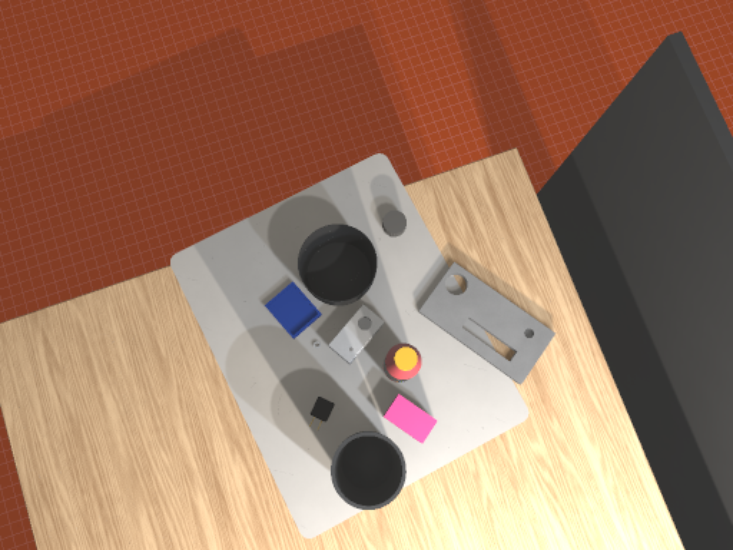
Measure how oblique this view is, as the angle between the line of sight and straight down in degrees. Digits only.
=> 11
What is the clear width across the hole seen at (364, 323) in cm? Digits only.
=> 2.1
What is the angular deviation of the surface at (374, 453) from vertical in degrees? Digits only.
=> 90
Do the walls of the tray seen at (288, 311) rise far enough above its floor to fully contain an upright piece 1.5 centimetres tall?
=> No.
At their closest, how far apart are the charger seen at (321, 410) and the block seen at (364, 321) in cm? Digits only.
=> 6.2
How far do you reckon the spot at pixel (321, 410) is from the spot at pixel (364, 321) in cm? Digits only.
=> 14.6
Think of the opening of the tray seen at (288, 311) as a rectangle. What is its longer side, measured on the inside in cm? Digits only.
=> 6.1
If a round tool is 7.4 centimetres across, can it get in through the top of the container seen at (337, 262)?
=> Yes.
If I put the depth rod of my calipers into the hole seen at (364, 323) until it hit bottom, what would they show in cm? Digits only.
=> 1.5
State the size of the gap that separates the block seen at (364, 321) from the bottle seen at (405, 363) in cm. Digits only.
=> 3.4
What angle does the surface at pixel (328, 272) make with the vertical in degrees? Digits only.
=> 90
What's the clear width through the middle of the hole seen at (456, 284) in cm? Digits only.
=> 3.5
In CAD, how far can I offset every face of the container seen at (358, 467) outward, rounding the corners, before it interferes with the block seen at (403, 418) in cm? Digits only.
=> 2.2
